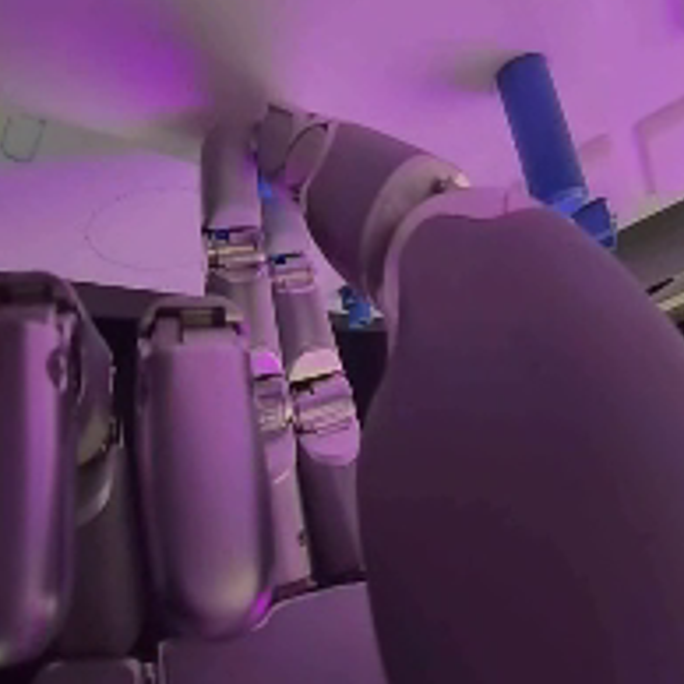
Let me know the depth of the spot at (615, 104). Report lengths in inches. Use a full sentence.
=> Seen from the camera, the spot at (615, 104) lies at a depth of 6.7 inches.
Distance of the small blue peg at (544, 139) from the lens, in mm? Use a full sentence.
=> In camera coordinates, the small blue peg at (544, 139) has a depth of 115 millimeters.
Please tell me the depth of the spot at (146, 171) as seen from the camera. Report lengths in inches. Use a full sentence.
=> Along the camera's viewing axis, the spot at (146, 171) is 6.2 inches out.
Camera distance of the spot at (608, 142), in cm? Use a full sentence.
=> Seen from the camera, the spot at (608, 142) lies at a depth of 19.7 centimeters.
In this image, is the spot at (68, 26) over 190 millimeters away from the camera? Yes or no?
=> No.
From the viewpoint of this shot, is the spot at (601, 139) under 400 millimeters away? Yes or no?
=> Yes.
